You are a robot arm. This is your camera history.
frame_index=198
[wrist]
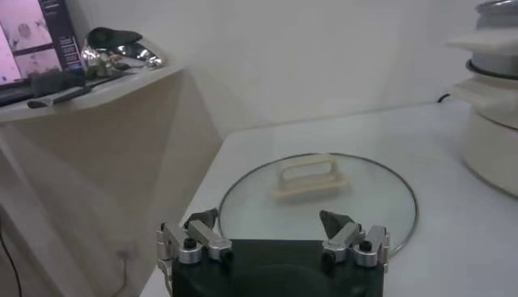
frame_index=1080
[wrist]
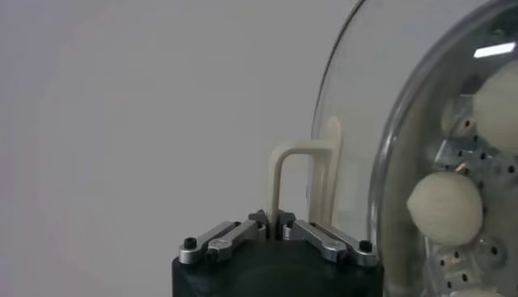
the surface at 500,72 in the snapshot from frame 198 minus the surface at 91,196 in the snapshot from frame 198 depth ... -0.585 metres
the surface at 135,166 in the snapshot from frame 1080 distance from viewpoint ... 0.529 metres
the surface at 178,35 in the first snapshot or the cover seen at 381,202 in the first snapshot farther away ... the surface at 178,35 in the first snapshot
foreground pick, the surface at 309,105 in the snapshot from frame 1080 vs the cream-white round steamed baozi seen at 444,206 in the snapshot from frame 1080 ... the cream-white round steamed baozi seen at 444,206 in the snapshot from frame 1080
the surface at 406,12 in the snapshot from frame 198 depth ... 0.570 metres
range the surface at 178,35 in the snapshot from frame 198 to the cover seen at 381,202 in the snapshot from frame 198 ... 0.573 metres
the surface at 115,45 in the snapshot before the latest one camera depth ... 0.592 metres
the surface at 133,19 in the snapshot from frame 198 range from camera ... 0.630 metres
